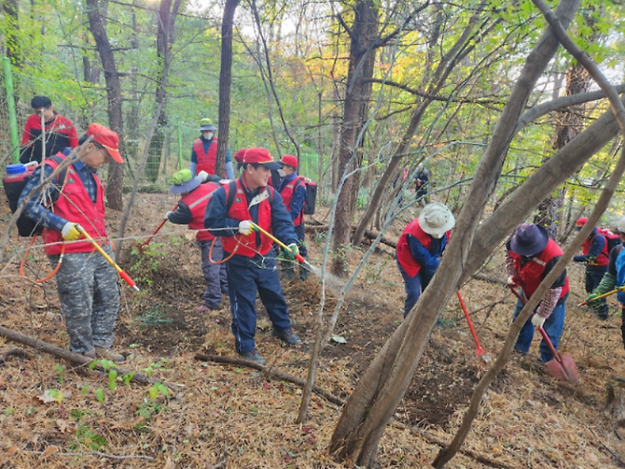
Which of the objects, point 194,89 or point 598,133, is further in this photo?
point 194,89

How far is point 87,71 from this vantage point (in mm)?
10929

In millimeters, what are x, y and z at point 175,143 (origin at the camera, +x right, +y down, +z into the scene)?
(-4670, -3106, 12531)

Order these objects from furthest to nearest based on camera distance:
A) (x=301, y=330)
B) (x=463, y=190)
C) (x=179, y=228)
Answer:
1. (x=179, y=228)
2. (x=463, y=190)
3. (x=301, y=330)

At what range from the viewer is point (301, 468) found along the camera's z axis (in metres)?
2.26

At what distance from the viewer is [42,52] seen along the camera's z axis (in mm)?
7374

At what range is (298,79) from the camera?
34.5 ft

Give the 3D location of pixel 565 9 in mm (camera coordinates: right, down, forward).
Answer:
(1104, -984, 1603)

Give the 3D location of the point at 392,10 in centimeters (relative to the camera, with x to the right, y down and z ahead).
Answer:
(101, -285, 468)

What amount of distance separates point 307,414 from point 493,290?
593 centimetres

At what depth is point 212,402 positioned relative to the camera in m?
2.89

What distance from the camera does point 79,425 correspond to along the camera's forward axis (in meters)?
2.39

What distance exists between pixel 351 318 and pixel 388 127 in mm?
5403

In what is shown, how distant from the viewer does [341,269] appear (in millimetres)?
5957

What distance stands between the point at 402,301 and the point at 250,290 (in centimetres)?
306

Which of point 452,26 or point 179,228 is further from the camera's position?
point 179,228

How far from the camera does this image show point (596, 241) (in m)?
6.62

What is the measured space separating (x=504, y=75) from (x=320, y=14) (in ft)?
9.35

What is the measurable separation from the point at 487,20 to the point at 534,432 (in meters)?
3.77

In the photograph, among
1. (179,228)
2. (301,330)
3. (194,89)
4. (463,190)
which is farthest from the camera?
(194,89)

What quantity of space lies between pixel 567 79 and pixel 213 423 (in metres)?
6.49

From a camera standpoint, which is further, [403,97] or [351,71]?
[403,97]

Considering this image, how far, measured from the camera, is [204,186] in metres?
4.85
